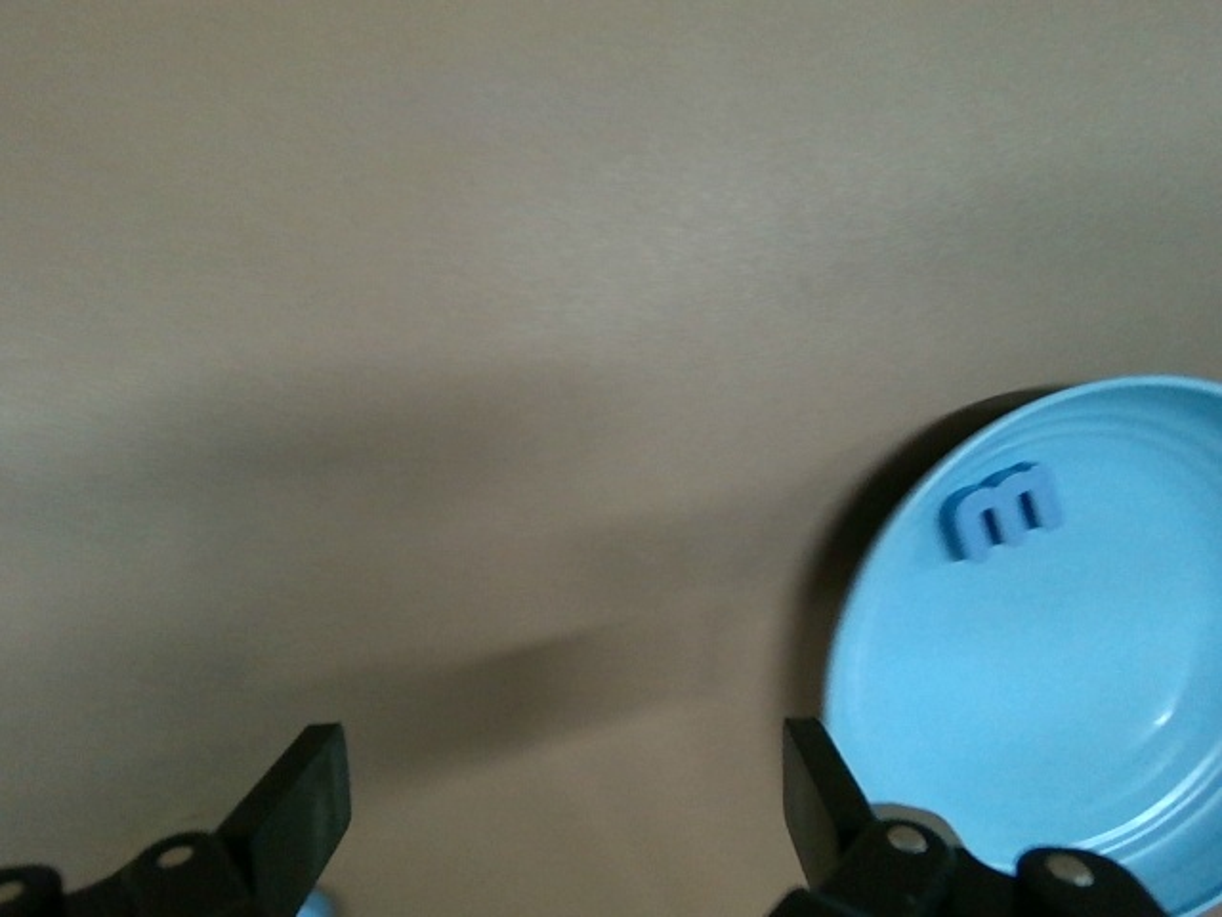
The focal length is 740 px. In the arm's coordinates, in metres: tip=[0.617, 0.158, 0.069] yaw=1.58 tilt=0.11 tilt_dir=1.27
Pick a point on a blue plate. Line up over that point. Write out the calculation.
Blue plate: pixel (1024, 663)
Where the gripper would land: (554, 614)
Error right in the image ≈ 0.162 m
Error up in the image ≈ -0.025 m
Image right, in the arm's axes = (cos(yaw), sin(yaw)) = (cos(1.58), sin(1.58)) = (-0.009, 1.000)
Image up, in the arm's axes = (-sin(yaw), cos(yaw)) = (-1.000, -0.009)
Move = error right × image right + error up × image up = 0.162 × (-0.009, 1.000) + (-0.025) × (-1.000, -0.009) = (0.024, 0.162) m
New position = tip + move = (0.617, 0.158) + (0.024, 0.162) = (0.641, 0.320) m
Length of the move = √(0.024² + 0.162²) = 0.164 m
Lined up before the move (within 0.02 m)? 0.164 ≥ 0.02, so no
